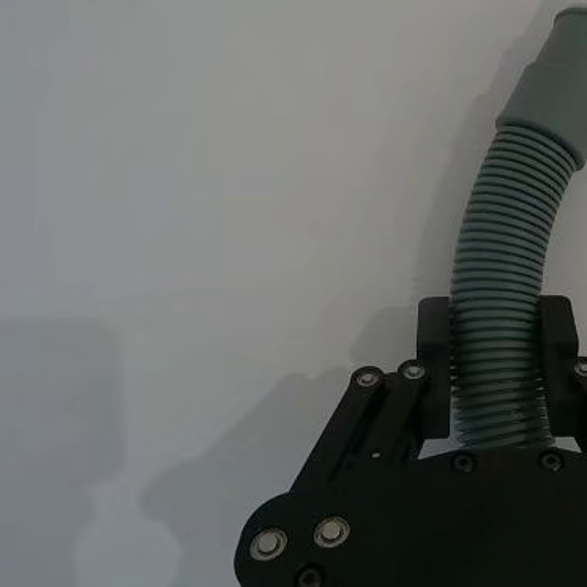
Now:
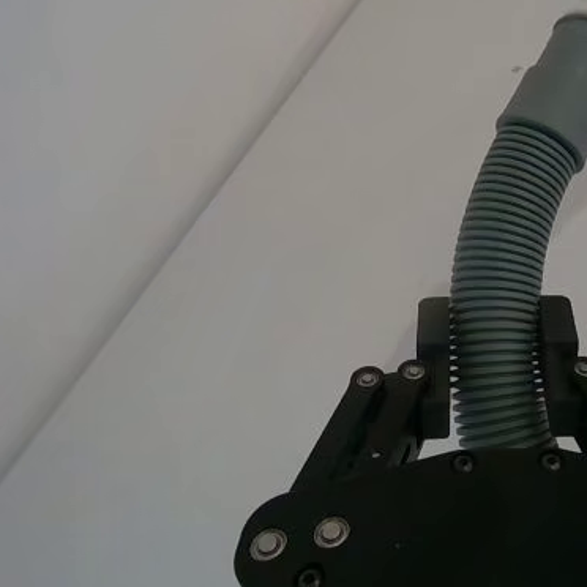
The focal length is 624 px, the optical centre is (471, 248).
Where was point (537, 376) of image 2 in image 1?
moved
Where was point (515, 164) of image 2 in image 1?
moved
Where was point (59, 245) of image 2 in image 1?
out of view
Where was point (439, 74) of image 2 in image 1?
out of view
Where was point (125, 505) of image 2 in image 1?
out of view
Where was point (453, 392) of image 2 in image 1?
moved
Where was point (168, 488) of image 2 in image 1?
out of view
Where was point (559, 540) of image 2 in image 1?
on the gripper
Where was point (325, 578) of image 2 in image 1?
on the gripper
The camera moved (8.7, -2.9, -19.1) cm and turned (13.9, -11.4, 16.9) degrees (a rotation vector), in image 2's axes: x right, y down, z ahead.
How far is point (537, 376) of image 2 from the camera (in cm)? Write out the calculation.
Match in image 1: it moved, so can't triangulate
Depth by eye ≈ 15.2 cm
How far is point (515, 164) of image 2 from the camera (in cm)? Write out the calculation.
Match in image 1: it moved, so can't triangulate
Depth by eye ≈ 15.7 cm
